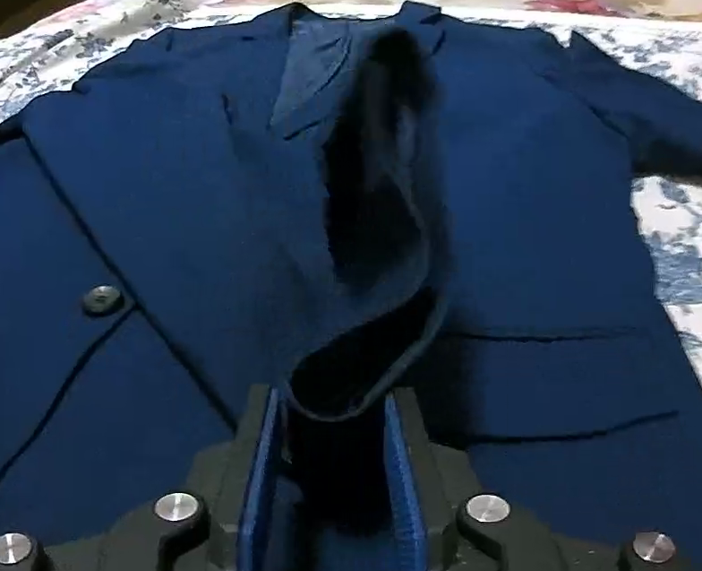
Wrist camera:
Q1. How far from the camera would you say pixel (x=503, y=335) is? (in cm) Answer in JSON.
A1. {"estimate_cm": 20.6}

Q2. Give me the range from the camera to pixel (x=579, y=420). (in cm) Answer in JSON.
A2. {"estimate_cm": 17.5}

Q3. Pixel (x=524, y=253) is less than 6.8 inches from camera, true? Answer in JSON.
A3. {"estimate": false}

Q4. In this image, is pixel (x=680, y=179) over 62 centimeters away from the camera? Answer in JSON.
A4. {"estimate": false}

